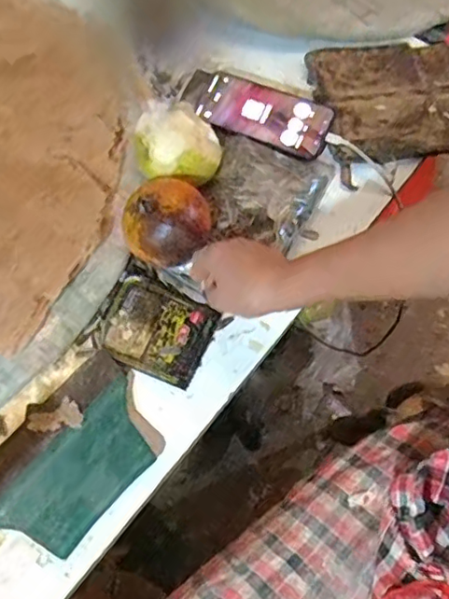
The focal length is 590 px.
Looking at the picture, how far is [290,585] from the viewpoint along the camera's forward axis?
396mm

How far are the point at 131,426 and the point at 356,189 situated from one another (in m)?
0.371

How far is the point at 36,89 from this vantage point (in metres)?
0.711

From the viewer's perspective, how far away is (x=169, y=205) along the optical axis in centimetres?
58.2

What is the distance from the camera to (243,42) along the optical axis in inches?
30.27

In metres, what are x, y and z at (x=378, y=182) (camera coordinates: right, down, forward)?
(0.181, -0.137, 0.685)

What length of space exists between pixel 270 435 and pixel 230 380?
68.0 cm

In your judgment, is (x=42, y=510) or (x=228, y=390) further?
(x=228, y=390)

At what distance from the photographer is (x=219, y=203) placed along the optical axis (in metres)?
0.652

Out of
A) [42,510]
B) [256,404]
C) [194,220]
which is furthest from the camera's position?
[256,404]

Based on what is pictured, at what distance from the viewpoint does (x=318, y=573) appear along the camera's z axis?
392 millimetres

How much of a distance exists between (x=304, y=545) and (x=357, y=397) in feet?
3.167

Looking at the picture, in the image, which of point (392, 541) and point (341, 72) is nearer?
point (392, 541)

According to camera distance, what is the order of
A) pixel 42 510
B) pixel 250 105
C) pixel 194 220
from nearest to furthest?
pixel 42 510, pixel 194 220, pixel 250 105

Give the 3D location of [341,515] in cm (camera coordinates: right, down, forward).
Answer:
(8.2, 15.2, 40.4)

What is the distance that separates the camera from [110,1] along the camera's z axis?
80.2cm

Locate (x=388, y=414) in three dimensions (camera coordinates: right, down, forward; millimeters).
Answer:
(174, 122, 611)

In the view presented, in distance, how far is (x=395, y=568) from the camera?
33.7cm

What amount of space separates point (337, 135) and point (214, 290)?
0.919 feet

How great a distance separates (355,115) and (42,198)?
381mm

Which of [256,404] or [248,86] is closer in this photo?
[248,86]

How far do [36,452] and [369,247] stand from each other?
0.366 metres

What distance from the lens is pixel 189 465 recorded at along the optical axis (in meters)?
1.185
